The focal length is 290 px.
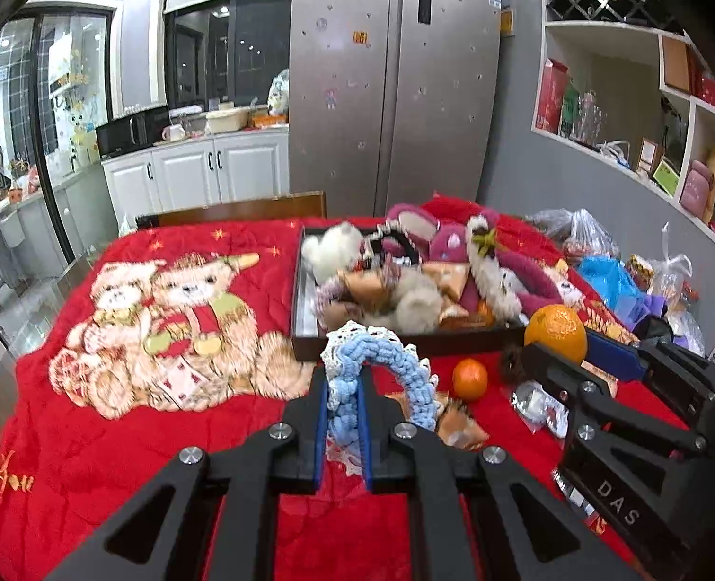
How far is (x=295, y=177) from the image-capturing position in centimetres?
119.5

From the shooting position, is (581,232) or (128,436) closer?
(128,436)

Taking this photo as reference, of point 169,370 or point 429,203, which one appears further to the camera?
point 429,203

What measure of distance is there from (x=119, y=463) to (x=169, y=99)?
234.2cm

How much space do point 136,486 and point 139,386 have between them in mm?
109

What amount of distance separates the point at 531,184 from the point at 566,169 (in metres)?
0.21

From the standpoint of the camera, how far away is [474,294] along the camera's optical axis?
11.76 inches

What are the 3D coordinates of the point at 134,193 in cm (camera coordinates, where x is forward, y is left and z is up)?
(142.7, 146.3, 66.0)

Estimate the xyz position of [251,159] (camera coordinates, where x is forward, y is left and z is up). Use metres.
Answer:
(1.463, 0.595, 0.756)

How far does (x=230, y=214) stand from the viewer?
588 millimetres

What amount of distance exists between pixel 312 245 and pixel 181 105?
6.962 feet

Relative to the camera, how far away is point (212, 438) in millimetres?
200

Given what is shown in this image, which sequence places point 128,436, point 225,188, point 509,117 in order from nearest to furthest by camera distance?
1. point 128,436
2. point 509,117
3. point 225,188

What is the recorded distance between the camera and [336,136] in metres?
1.10

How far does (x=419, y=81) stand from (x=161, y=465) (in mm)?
1352

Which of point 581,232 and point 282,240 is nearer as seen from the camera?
point 282,240

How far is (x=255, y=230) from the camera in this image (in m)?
0.48

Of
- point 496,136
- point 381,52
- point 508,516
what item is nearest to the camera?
point 508,516

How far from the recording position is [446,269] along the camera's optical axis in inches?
11.58

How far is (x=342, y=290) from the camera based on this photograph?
299 mm

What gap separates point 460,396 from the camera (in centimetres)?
24.4

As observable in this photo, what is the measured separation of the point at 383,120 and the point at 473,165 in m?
0.48

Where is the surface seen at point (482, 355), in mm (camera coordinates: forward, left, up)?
(296, -139, -71)
